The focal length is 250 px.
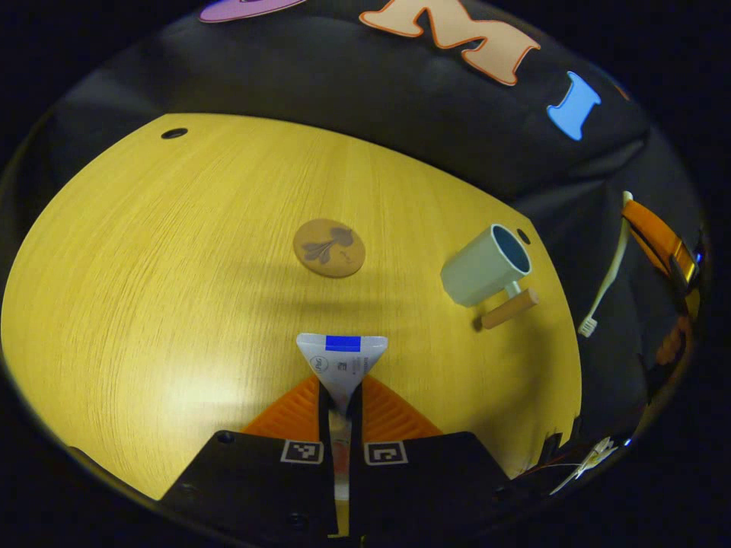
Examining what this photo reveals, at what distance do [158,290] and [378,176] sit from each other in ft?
1.339

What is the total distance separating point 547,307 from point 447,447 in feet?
1.854

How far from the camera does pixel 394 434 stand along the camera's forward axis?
0.256 feet

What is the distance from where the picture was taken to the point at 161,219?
195 millimetres

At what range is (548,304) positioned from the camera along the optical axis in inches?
18.48

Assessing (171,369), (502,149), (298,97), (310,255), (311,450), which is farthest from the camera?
(502,149)

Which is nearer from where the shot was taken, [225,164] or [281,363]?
[281,363]

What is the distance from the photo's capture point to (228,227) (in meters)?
0.234

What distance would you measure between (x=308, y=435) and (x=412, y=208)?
0.407 metres

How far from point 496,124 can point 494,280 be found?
1.485ft

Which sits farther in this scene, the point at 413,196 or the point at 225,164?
the point at 413,196

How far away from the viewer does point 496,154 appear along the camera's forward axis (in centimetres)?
49.1

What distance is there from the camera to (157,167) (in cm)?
22.0

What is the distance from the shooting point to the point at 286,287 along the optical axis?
230mm

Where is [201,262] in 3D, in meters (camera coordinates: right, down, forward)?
(-0.160, -0.013, 0.199)

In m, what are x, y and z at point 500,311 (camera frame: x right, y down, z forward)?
(0.168, 0.052, 0.266)

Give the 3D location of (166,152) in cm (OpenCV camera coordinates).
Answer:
(-30.9, -22.5, 24.0)

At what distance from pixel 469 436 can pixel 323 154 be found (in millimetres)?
468

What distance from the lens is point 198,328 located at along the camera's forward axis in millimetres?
168

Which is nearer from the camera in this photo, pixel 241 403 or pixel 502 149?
pixel 241 403

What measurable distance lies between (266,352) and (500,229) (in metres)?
0.304

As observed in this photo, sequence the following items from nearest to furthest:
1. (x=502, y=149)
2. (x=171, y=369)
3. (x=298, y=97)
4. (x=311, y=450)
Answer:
1. (x=311, y=450)
2. (x=171, y=369)
3. (x=298, y=97)
4. (x=502, y=149)

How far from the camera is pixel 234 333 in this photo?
18.3 cm
